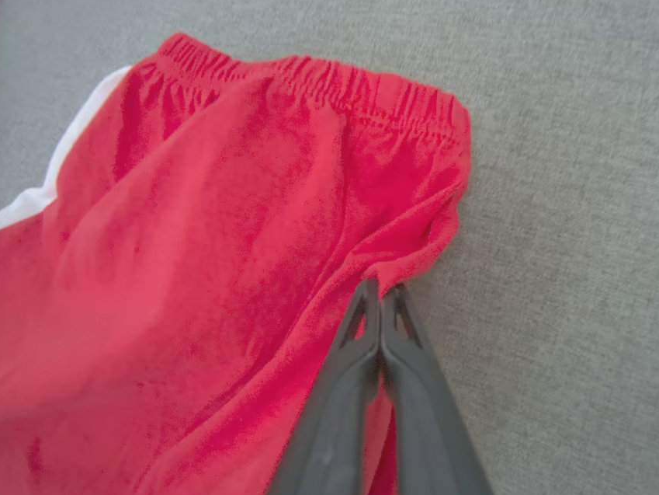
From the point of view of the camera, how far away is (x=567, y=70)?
0.122 meters

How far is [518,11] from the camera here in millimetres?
135

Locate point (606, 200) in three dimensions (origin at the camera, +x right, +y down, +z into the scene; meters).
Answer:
(0.088, -0.015, 0.109)

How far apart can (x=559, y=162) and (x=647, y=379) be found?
7.2 centimetres

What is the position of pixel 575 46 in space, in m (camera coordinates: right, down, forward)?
(0.088, -0.073, 0.123)

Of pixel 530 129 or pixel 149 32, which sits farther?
pixel 149 32

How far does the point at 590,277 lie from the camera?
107mm

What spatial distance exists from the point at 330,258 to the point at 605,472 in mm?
106

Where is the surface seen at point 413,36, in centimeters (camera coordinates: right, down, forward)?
(3.4, -8.6, 15.0)

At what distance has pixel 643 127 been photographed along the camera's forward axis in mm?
108

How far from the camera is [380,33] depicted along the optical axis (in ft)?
0.512

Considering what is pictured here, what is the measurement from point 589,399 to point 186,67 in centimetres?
18.9

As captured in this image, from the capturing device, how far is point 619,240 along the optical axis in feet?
0.345

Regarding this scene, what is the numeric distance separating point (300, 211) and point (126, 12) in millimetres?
186

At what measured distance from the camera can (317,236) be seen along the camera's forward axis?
0.129 meters

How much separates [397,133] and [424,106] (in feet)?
0.042

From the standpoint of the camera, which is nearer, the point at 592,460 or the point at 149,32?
the point at 592,460

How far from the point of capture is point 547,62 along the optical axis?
12.6 centimetres

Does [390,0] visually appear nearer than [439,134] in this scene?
No

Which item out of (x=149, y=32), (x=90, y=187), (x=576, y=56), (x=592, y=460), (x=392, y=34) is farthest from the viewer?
(x=149, y=32)

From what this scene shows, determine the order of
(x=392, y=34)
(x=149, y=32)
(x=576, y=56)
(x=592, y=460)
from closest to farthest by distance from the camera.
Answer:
(x=592, y=460)
(x=576, y=56)
(x=392, y=34)
(x=149, y=32)

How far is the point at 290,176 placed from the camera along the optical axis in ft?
0.442

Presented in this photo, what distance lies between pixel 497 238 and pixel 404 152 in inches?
1.70
